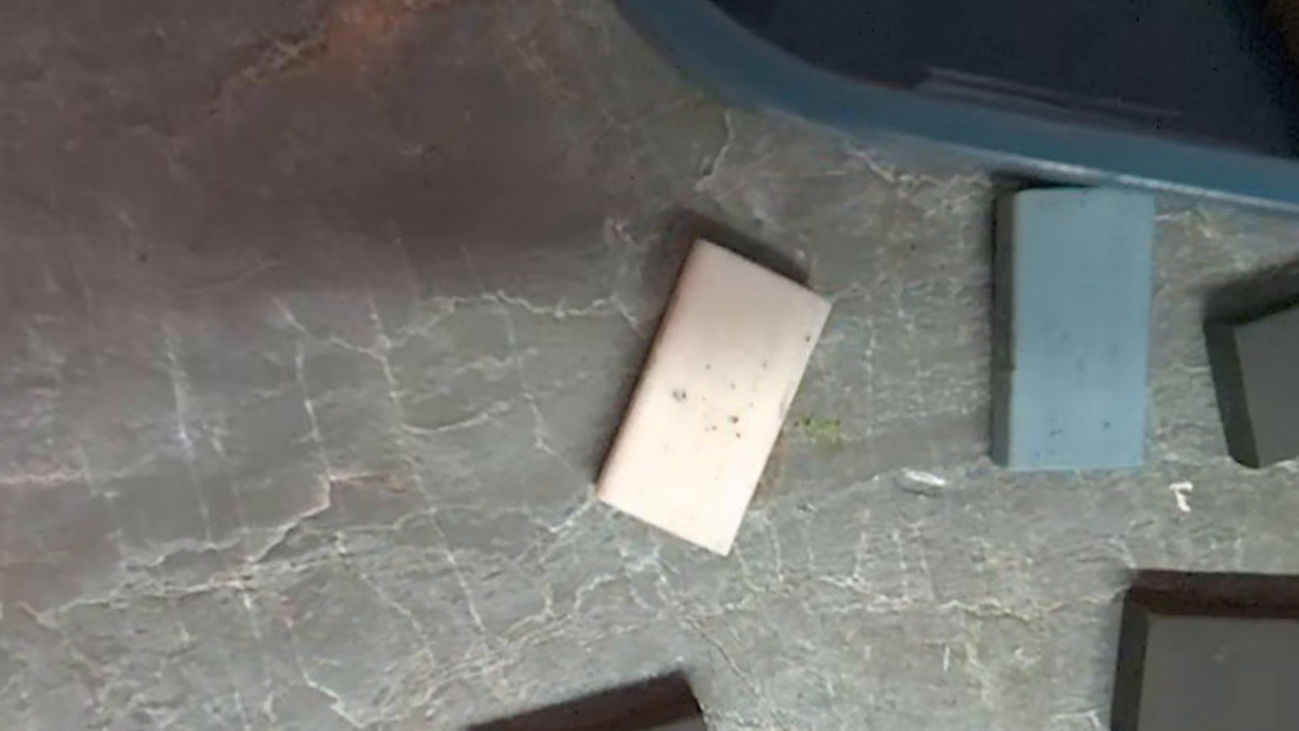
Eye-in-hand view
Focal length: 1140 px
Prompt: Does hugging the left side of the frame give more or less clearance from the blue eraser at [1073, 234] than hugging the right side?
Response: more

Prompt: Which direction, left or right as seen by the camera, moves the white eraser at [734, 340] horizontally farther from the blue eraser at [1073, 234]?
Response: left

